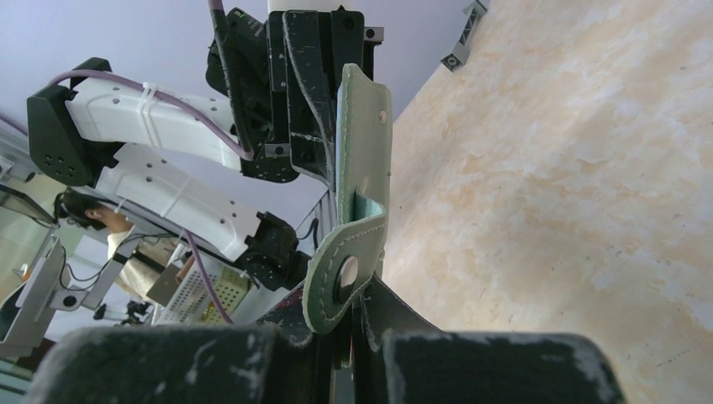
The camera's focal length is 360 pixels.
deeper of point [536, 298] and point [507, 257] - point [507, 257]
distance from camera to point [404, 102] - 76.2 centimetres
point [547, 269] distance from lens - 27.6 centimetres
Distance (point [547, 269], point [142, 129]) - 41.0 centimetres
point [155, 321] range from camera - 96.4 centimetres
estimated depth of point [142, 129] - 38.3 centimetres
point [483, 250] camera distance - 34.3 centimetres
